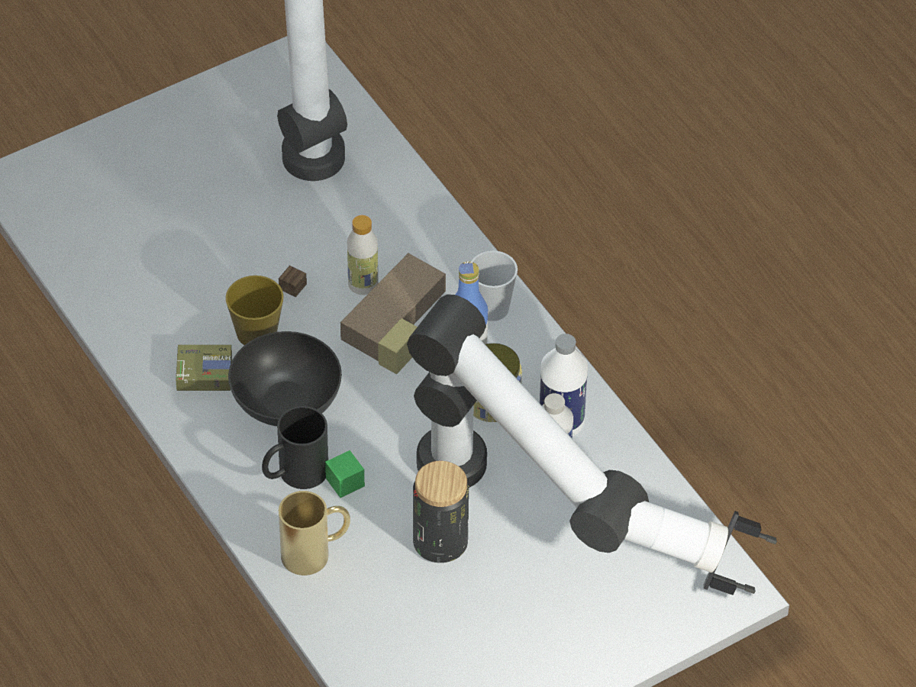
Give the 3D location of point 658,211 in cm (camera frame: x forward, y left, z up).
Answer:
(641.3, -37.9, 25.1)

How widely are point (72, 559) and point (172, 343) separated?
772 millimetres

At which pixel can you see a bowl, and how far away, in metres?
[284,375], 5.207 metres

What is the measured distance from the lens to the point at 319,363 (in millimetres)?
5192

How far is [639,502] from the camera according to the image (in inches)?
189.59

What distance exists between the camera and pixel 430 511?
4892 mm

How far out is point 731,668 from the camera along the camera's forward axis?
5.756 m

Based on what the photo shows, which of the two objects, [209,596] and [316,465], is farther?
[209,596]

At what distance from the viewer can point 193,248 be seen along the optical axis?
17.639 feet

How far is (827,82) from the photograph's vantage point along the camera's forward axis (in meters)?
6.629

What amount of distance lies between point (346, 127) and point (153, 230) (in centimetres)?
35.0

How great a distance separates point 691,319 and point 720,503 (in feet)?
1.388

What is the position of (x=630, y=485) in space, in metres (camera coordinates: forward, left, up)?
(4.813, -0.244, -0.201)

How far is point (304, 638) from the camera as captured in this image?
4.905 m

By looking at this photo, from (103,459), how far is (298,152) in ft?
2.877

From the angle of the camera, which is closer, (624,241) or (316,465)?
(316,465)

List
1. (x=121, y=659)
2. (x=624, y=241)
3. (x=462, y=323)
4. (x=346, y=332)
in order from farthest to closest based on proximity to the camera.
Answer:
(x=624, y=241) → (x=121, y=659) → (x=346, y=332) → (x=462, y=323)

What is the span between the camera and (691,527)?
4.816 metres

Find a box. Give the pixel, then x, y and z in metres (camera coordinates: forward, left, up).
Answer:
[203, 367], at (5.188, 0.390, -0.037)
